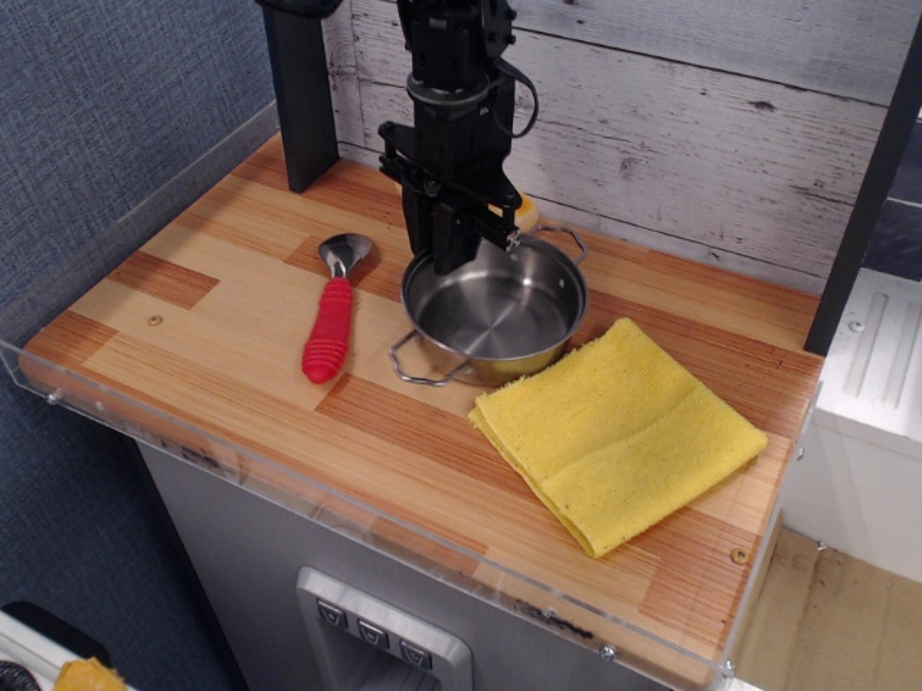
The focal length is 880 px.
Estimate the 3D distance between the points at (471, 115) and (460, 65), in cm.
3.0
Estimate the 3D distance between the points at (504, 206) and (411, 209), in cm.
6.8
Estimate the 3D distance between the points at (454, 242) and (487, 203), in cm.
2.7
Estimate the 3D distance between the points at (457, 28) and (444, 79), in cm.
2.7
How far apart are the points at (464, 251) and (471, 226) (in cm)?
3.1
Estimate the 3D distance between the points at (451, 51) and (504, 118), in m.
0.057
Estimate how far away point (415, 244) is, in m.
0.496
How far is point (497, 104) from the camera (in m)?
0.444
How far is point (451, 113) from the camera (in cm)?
42.4
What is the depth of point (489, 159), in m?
0.462
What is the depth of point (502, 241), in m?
0.449
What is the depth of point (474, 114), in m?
0.436
